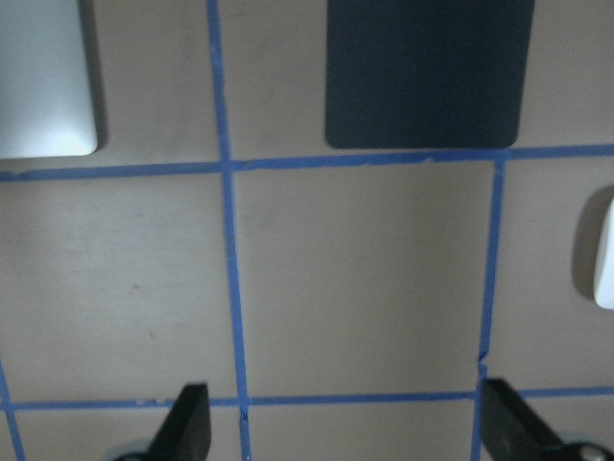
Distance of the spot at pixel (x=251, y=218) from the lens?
Approx. 0.403 m

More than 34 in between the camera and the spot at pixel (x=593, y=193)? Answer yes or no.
No

